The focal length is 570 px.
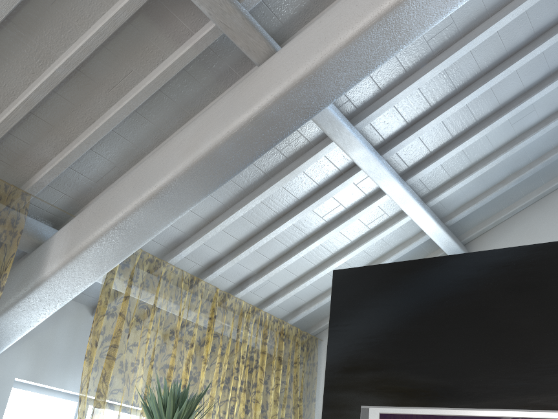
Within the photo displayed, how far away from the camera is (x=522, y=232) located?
5308 millimetres

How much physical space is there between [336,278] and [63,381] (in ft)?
7.60

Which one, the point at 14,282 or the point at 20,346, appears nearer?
the point at 14,282

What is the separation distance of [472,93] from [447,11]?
1328mm

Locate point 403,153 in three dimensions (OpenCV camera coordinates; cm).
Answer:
(97, -43, 447)

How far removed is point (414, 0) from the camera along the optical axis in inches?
110

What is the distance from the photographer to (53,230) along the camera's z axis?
3.95 m

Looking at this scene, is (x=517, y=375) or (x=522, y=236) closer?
(x=517, y=375)

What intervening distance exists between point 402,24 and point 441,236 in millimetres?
2529

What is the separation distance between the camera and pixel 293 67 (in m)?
2.99

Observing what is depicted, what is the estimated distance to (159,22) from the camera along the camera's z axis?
314 cm

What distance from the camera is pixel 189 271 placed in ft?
15.9

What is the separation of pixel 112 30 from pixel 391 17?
1455 millimetres

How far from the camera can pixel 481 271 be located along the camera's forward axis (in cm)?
362

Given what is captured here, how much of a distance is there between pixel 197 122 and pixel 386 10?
47.4 inches

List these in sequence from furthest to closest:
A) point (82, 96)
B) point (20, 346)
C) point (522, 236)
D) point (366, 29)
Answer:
point (522, 236), point (20, 346), point (82, 96), point (366, 29)

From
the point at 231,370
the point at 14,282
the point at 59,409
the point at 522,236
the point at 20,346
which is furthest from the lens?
the point at 231,370

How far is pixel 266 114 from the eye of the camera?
10.1ft

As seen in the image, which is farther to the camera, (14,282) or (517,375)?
(14,282)

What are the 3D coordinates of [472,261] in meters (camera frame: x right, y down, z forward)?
(1.24, 0.34, 3.68)

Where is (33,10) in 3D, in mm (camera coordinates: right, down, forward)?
(-1252, -1018, 2920)

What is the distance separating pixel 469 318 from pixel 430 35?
181 cm

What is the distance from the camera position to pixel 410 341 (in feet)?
12.1
